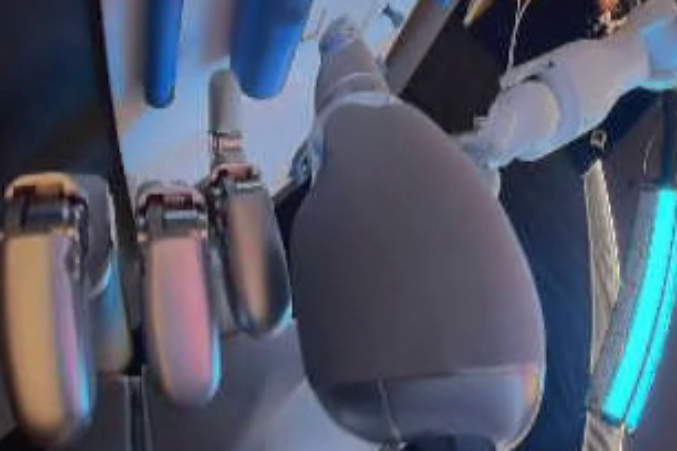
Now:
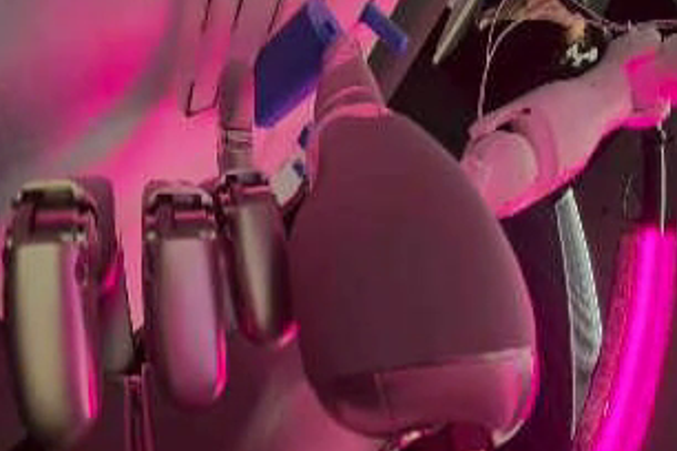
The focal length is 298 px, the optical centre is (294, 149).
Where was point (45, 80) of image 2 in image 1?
out of view
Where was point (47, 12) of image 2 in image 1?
out of view
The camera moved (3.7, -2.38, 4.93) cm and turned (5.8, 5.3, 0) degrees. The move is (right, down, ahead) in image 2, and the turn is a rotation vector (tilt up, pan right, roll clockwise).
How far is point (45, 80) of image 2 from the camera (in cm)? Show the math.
Match in image 1: out of view, so can't triangulate
Depth ≈ 7.9 cm
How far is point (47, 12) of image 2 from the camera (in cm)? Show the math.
Match in image 1: out of view, so can't triangulate
Depth ≈ 6.8 cm
